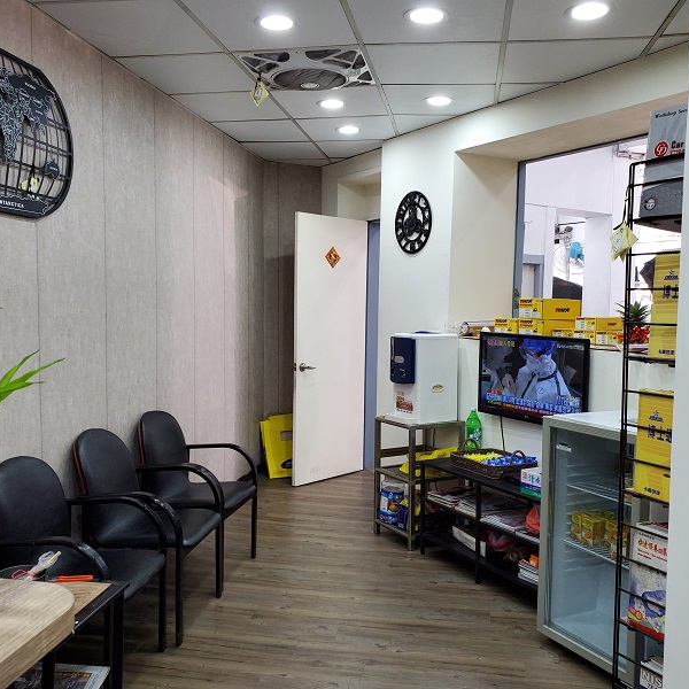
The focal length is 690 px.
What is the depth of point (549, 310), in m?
4.01
